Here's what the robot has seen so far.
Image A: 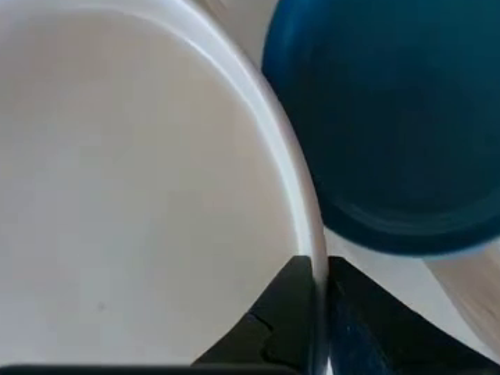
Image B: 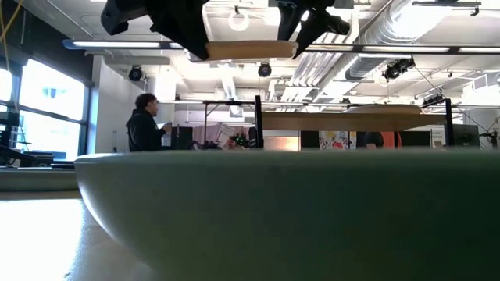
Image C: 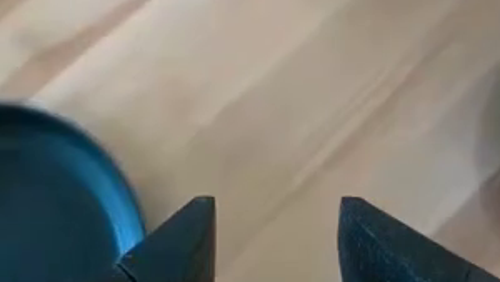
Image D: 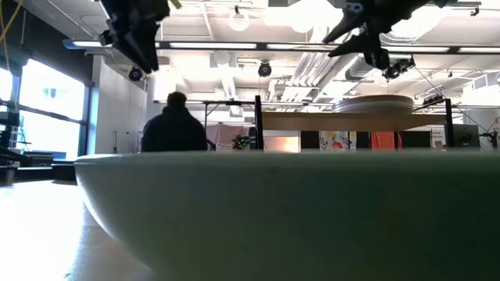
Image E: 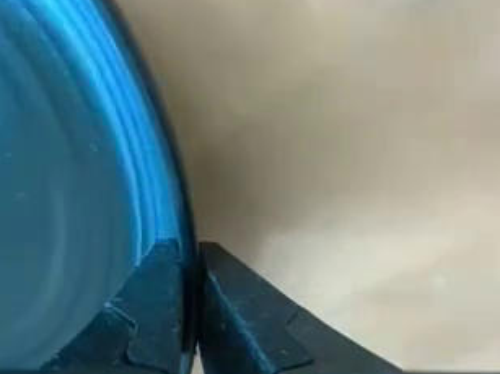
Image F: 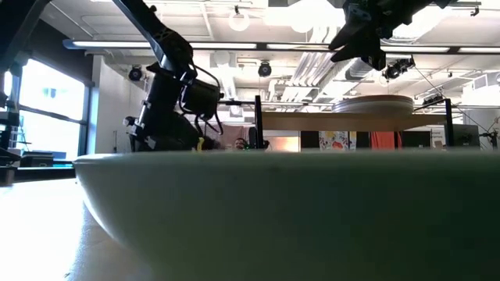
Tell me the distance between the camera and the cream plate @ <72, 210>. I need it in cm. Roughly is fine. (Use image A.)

15 cm

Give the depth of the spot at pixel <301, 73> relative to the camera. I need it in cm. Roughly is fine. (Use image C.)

34 cm

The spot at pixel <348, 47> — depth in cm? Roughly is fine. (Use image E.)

10 cm

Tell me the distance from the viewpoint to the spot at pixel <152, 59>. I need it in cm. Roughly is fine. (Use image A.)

13 cm

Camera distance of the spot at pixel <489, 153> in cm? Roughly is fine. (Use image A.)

23 cm

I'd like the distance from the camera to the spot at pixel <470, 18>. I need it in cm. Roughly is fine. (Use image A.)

24 cm

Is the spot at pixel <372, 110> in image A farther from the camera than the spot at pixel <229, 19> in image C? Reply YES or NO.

NO

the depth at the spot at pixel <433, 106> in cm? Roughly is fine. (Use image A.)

25 cm

